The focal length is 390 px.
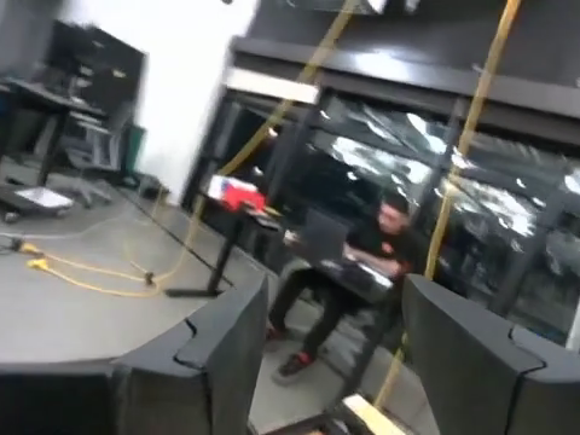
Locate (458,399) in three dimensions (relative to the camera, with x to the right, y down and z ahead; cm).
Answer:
(3.3, 3.6, 7.5)

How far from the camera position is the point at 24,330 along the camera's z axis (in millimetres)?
1829

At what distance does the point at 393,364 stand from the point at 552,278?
1.335 meters

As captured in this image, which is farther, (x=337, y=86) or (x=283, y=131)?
(x=283, y=131)

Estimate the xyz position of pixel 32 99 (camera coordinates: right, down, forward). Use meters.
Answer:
(-1.809, -0.827, 2.768)

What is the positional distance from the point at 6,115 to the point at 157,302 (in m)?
1.723

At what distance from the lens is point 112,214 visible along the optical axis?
388.5 cm

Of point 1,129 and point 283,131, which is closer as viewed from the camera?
point 1,129

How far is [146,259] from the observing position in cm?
321.0

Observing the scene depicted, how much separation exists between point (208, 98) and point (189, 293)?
315.6cm

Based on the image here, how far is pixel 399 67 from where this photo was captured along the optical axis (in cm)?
357.9

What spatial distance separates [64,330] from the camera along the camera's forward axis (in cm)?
194.0

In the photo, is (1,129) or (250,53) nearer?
(1,129)

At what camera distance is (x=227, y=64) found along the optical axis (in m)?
5.130

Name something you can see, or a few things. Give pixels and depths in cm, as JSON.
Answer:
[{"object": "seated person", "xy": [389, 243], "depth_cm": 264.2}]

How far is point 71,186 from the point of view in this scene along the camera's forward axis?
3.827 metres

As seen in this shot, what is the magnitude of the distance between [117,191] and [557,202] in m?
4.665

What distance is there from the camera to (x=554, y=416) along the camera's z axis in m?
0.051
